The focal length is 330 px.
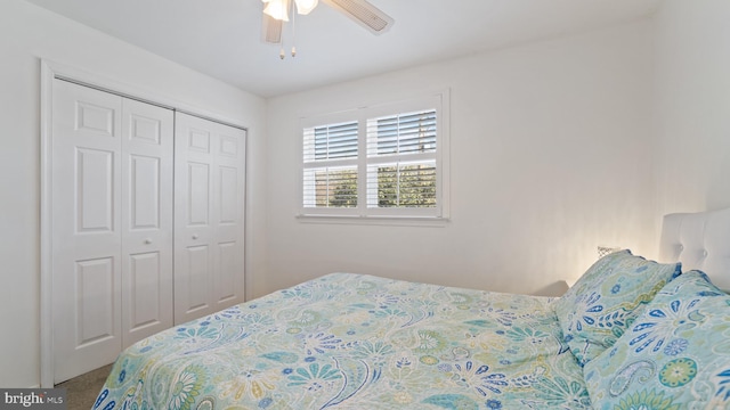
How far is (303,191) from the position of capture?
3.55 m

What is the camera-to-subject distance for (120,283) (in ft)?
8.16

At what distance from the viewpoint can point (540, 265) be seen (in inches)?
96.3

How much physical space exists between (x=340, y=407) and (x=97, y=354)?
2460mm

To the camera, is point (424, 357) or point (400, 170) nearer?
point (424, 357)

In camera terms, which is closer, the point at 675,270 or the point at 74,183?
the point at 675,270

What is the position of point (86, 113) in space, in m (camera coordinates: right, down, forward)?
(-1.96, -0.64, 2.29)

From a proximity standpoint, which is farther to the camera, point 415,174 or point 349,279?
point 415,174

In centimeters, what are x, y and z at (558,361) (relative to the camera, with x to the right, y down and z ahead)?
(64, 52, 109)

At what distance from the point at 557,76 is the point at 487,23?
0.67 metres

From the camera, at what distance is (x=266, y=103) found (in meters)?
3.78

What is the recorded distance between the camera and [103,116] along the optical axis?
238 centimetres

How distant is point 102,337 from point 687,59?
4.02 m

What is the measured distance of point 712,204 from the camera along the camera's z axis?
1.42 m

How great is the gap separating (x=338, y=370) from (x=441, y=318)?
67cm

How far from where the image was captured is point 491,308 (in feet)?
5.57

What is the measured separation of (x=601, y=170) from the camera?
88.9 inches

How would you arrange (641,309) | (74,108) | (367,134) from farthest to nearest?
(367,134) → (74,108) → (641,309)

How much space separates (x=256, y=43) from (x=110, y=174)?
147cm

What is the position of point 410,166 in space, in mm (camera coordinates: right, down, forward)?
(407, -345, 2947)

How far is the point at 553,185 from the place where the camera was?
7.89 feet

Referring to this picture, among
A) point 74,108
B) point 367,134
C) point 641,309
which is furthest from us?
point 367,134

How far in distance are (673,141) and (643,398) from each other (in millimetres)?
1807
